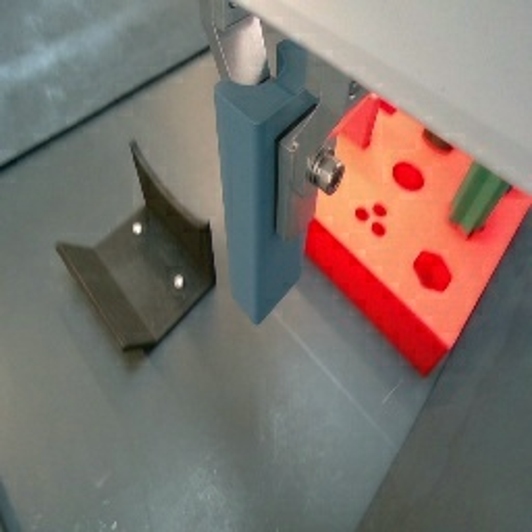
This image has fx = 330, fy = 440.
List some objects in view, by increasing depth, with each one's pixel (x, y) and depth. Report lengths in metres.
- green plastic peg: [481, 190], 0.294 m
- red block with holes: [387, 237], 0.317 m
- black curved bracket: [150, 271], 0.344 m

